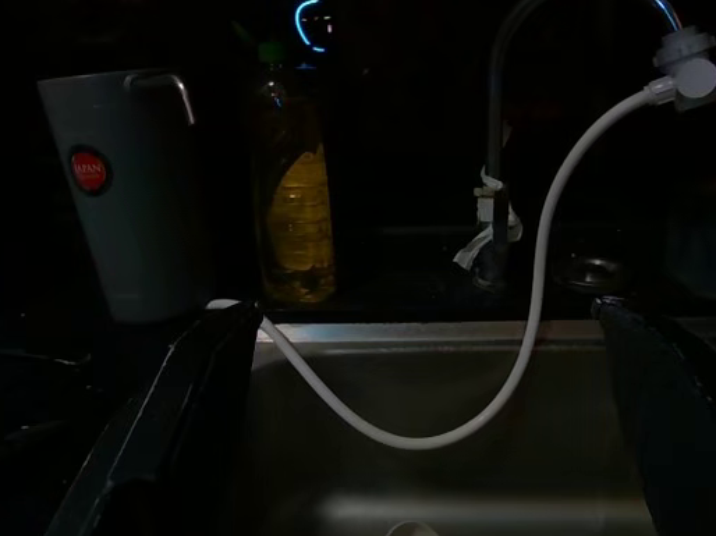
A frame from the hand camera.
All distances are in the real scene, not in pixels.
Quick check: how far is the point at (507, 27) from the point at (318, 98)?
19.4 cm
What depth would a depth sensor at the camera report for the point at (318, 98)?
55.3 cm
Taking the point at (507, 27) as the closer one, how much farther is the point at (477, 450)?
9.8 cm
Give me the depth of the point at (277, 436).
54.5 cm
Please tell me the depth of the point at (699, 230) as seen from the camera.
50.9 cm
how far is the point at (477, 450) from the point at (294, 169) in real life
32.6 cm
